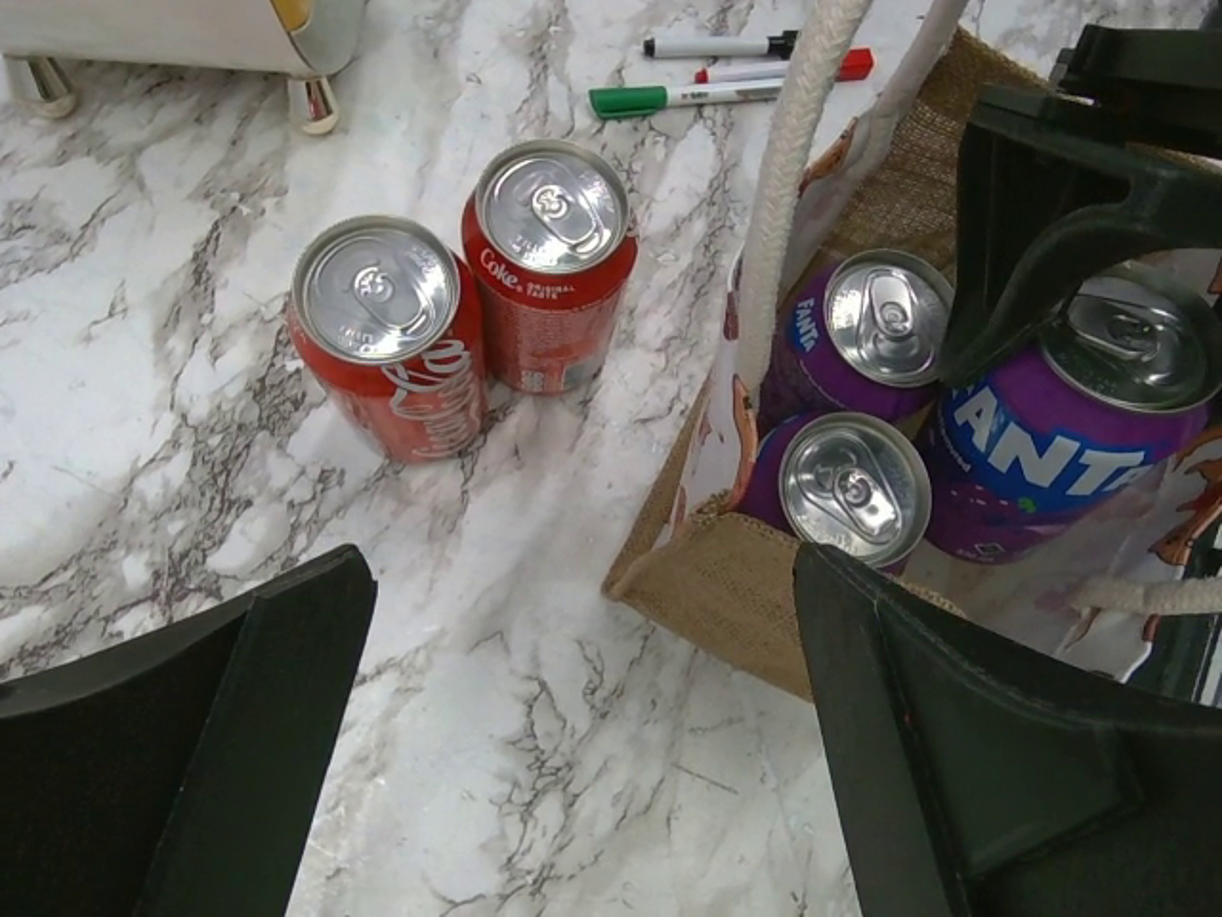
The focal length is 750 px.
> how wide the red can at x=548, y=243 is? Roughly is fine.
6 centimeters.
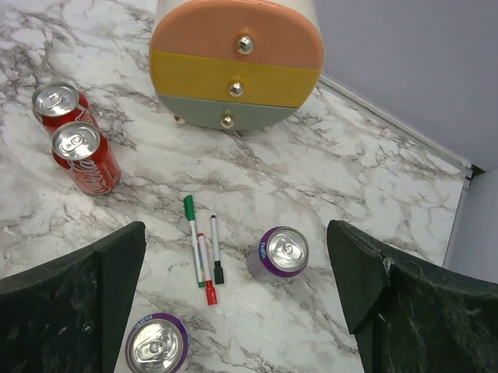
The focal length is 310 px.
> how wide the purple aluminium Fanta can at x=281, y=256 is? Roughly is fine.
6 centimeters.
